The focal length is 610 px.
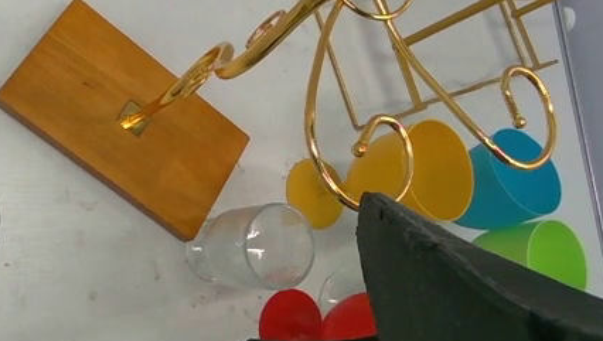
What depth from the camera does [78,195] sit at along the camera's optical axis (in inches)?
20.01

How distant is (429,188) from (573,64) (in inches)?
24.10

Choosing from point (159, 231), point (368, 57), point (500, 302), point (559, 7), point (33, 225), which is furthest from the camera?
point (559, 7)

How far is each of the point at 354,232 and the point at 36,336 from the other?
13.72 inches

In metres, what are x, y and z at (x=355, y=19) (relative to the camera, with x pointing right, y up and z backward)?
(0.062, 0.180, -0.740)

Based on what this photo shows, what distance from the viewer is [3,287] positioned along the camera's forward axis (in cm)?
46.1

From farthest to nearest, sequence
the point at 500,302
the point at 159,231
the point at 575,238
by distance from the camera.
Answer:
1. the point at 575,238
2. the point at 159,231
3. the point at 500,302

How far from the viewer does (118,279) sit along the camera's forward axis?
20.44 inches

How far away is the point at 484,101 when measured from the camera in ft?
2.80

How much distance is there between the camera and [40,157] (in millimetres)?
493

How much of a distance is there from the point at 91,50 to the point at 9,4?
0.08 meters

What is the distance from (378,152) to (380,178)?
0.02 metres

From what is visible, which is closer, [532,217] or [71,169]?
[71,169]

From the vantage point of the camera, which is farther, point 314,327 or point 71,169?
point 314,327

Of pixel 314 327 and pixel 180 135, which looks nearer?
pixel 180 135

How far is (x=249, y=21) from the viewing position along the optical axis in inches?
25.47

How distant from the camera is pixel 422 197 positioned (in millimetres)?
555

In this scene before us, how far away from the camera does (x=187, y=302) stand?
21.89 inches

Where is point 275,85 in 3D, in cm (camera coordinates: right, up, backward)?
(-2.9, 9.0, -65.4)

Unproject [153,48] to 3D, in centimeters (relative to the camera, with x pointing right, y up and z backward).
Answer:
(-14.3, 11.7, -57.3)

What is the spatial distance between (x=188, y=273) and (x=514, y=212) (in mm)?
296

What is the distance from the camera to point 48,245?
487 mm

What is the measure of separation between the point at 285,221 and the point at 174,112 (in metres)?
0.15
